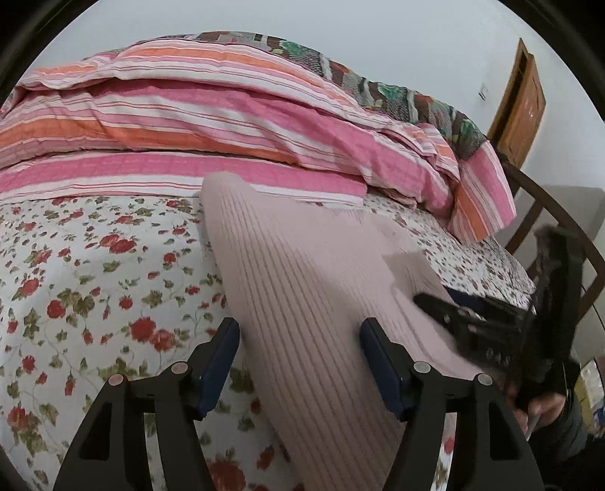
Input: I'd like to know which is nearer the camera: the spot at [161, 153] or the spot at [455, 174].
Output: spot at [161, 153]
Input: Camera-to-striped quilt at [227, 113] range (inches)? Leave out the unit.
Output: 11.0
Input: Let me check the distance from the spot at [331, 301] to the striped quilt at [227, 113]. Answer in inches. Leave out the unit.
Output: 12.2
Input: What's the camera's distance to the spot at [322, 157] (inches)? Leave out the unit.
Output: 15.0
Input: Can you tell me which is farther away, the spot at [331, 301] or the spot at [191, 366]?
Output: spot at [331, 301]
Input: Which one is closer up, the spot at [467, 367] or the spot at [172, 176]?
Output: spot at [467, 367]
